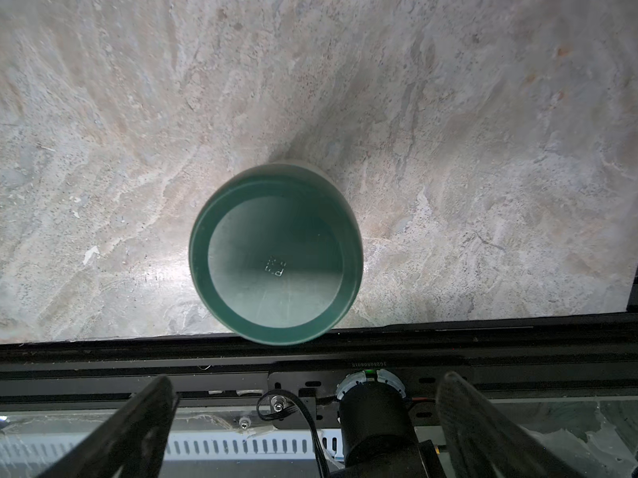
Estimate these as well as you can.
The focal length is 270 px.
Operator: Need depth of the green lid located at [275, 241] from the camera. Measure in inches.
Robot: Looks like 4.6 in.
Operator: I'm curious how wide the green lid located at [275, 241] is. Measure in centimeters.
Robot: It's about 7.8 cm across.
